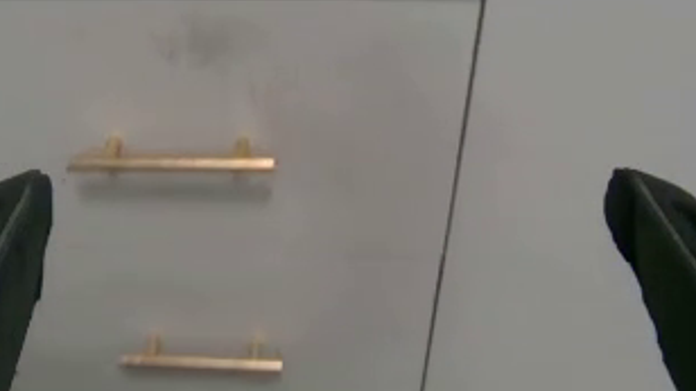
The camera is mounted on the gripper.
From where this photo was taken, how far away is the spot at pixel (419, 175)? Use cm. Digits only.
56.4
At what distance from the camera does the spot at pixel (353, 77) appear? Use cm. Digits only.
50.7
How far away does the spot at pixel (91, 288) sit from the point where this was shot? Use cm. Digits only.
63.7
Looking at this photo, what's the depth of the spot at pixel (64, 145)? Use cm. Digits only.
53.2
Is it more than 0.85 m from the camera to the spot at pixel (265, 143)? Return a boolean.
false
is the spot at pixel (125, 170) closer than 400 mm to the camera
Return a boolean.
false
